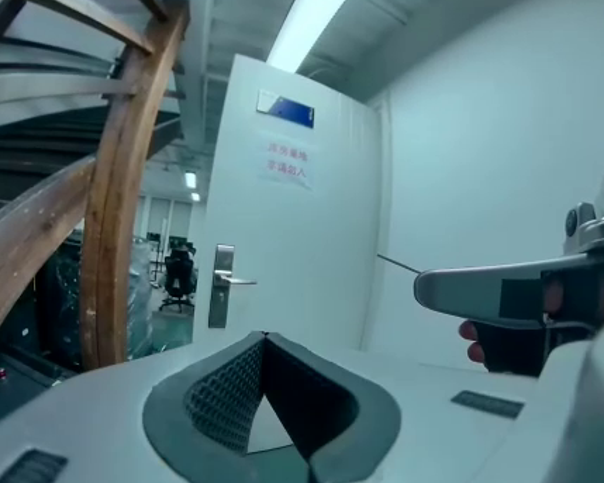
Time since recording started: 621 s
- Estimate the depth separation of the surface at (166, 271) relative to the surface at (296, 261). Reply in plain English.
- It's 91.1 in deeper.
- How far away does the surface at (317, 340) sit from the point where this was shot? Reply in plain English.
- Close to 38.8 in.
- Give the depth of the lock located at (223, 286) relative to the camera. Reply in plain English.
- I'd say 29.7 in.
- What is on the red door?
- The door is white, not red; it has a sign and a paper notice.
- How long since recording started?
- It has been 621 seconds since recording started.
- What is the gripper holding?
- Nothing that can be seen.
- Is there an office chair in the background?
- Yes, there is a dark office chair in the background.
